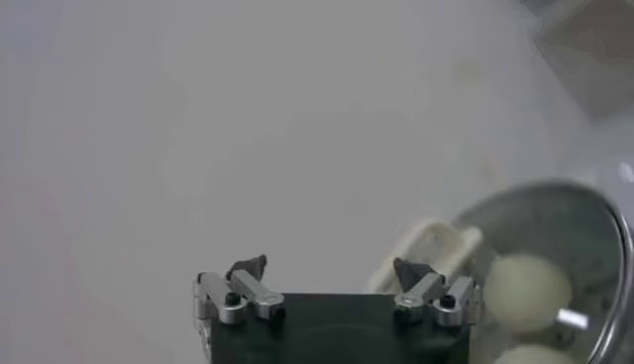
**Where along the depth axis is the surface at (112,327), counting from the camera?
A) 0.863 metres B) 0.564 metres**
B) 0.564 metres

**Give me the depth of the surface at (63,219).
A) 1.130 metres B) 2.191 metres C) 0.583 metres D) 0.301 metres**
C) 0.583 metres

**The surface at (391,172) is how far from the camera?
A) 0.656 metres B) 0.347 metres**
A) 0.656 metres

